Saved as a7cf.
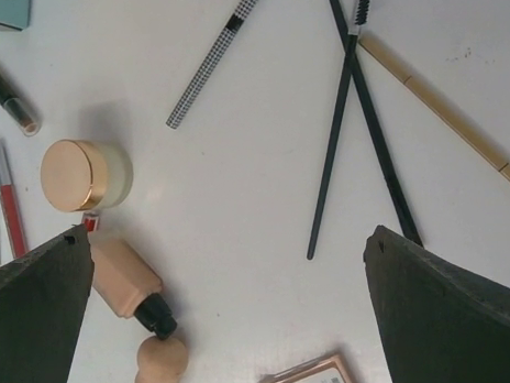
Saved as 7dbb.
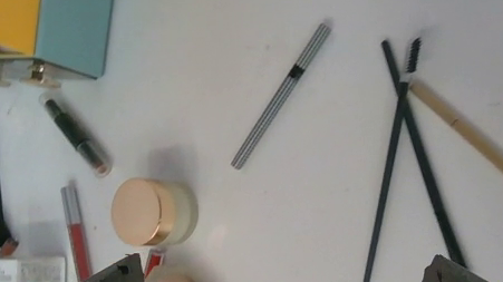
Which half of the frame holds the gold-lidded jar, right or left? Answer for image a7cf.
Left.
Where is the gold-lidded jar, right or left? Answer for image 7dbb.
Left.
